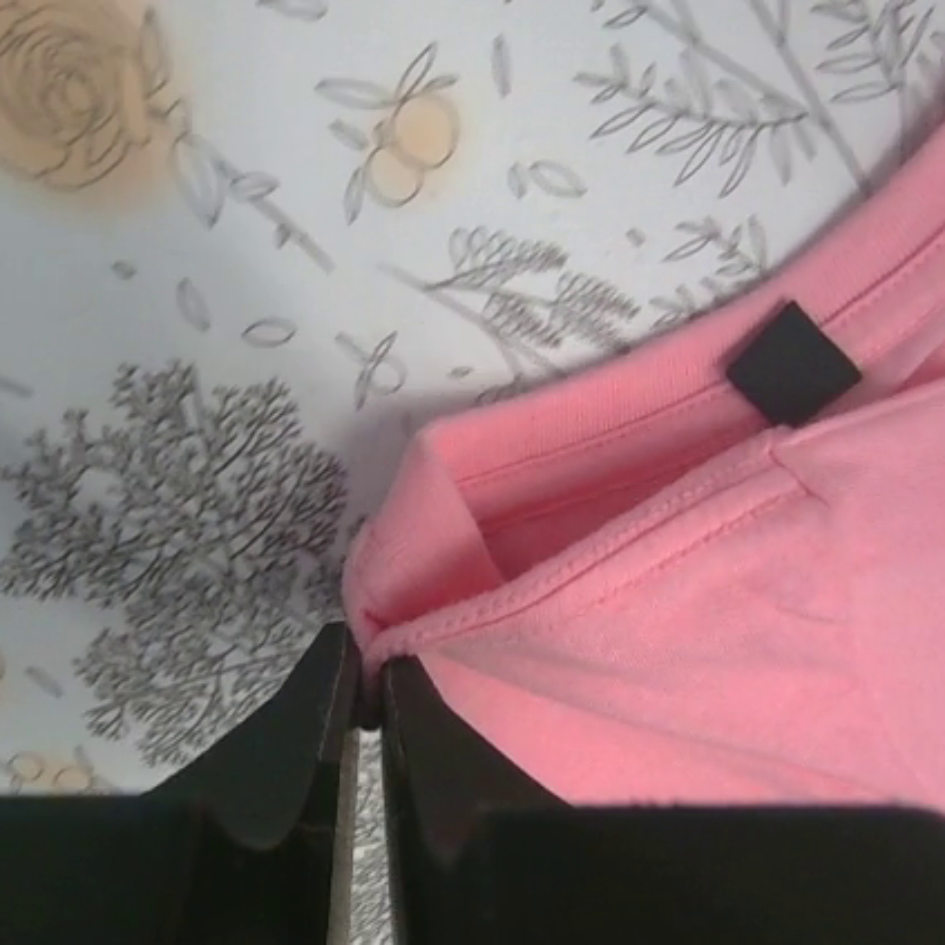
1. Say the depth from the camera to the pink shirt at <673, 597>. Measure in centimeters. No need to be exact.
16 cm
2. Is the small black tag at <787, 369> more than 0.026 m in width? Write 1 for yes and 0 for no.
0
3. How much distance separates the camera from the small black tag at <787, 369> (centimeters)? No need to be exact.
15 cm
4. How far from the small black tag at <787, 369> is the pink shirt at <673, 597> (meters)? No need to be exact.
0.04 m
